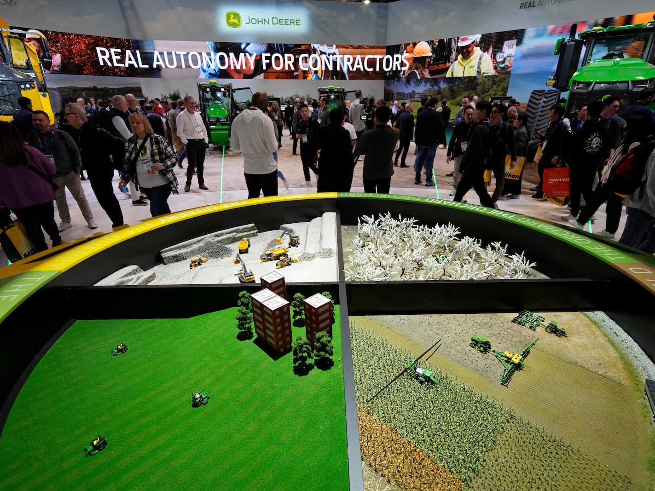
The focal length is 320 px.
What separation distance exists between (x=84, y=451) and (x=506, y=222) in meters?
3.56

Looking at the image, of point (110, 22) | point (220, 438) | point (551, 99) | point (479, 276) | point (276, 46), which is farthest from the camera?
point (276, 46)

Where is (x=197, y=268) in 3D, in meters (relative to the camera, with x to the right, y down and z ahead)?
(-1.26, 0.23, 3.24)

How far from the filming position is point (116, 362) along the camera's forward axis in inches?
74.0

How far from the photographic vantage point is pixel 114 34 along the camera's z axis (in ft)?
38.5

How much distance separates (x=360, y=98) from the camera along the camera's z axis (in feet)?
33.2

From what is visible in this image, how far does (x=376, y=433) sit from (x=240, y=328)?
1.00 meters

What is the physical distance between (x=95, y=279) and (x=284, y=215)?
2051 millimetres

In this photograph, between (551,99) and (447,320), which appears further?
(551,99)

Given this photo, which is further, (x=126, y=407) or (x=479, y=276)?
(x=479, y=276)

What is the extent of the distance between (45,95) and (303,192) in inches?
296

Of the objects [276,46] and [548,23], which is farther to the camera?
[276,46]

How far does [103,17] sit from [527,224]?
1462cm

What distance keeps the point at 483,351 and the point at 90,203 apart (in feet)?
22.3

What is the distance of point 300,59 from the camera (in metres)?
14.2

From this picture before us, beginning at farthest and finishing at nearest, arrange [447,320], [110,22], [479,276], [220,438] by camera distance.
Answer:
[110,22] > [479,276] > [447,320] > [220,438]

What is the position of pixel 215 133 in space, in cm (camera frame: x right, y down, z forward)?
(-367, -371, 1090)

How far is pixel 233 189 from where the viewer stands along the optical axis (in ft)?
22.3

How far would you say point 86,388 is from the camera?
5.63ft

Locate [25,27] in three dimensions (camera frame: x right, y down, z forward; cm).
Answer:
(-863, -624, 975)

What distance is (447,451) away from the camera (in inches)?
57.5

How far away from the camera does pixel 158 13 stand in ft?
39.6

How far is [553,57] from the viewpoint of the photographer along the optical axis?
9525 millimetres
